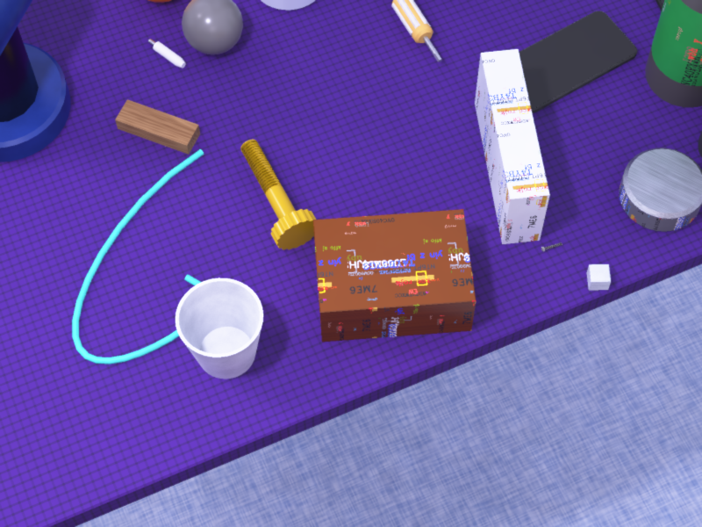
**Question:** What's the distance to the box @ <394, 275> from the camera position? No need to be exact.
**Answer:** 1.3 m.

**Question:** From the block @ <158, 126>, how far is the cube @ <598, 277>? No need to be exact.
**Answer:** 0.5 m.

**Question:** Determine the distance from the phone @ <573, 58> to the point at <52, 120>. No need to be exact.
**Answer:** 0.6 m.

